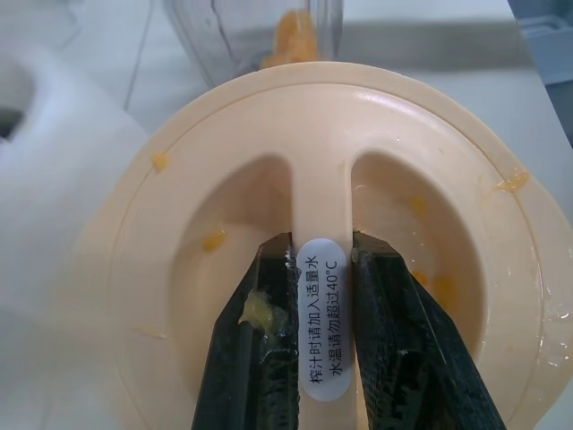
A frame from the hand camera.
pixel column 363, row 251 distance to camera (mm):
82
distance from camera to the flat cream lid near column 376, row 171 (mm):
103
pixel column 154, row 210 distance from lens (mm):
99
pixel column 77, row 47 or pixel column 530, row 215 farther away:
pixel column 77, row 47
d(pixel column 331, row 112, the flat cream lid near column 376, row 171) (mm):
22
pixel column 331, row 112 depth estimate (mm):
102
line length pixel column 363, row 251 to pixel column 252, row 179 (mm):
40
